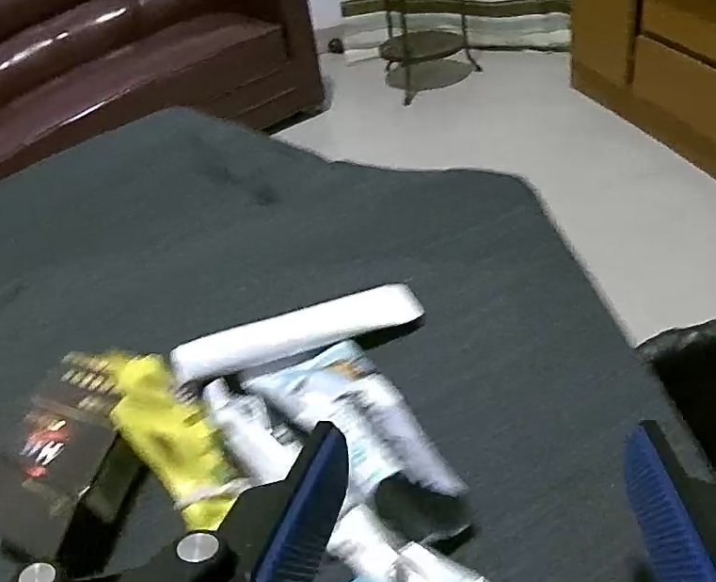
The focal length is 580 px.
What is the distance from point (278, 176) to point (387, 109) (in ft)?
4.70

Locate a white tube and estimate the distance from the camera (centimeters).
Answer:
(299,336), 21.3 centimeters

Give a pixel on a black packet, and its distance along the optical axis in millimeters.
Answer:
(50, 463), 181 millimeters

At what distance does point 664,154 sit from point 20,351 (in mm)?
1453

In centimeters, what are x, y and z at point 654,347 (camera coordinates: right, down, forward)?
(17.7, 3.5, 31.6)

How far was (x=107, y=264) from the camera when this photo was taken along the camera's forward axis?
29.4 cm

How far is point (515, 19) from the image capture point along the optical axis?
1835 mm

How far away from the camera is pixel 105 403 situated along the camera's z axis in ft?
0.65

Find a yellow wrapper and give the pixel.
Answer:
(163, 435)

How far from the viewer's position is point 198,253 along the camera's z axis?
0.28 m

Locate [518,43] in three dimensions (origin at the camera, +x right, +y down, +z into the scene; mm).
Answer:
(543, -891, 1892)

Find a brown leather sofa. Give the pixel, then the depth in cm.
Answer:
(36,58), 156.9 cm

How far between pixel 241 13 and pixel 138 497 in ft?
6.10

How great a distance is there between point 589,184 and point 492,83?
2.173 ft

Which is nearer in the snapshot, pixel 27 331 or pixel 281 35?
pixel 27 331

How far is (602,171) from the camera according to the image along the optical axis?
4.251ft

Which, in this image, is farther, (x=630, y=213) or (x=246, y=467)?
(x=630, y=213)

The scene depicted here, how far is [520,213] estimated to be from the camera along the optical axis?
0.865 feet

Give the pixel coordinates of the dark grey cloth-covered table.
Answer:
[111, 247]

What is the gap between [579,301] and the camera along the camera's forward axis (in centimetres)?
21.5

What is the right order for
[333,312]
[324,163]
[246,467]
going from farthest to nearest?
[324,163], [333,312], [246,467]

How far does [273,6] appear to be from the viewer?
1.57m
